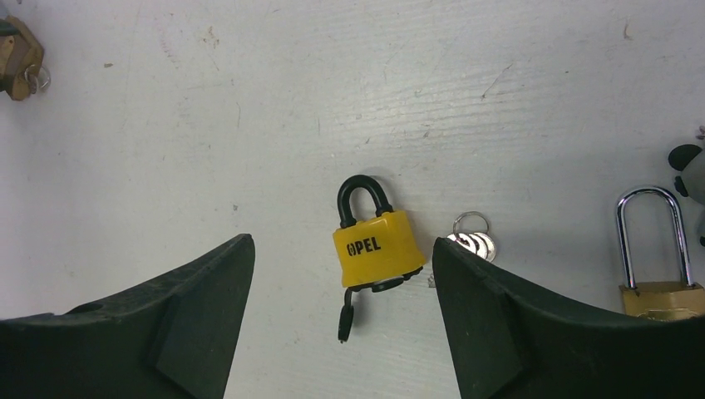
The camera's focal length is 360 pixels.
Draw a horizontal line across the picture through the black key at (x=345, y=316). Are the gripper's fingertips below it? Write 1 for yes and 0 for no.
0
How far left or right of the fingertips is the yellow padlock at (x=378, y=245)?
1.9 cm to the right
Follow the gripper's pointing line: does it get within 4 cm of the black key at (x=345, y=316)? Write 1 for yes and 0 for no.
0
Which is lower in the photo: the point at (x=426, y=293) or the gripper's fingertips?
the point at (x=426, y=293)
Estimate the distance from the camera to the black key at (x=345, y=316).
22.7 cm
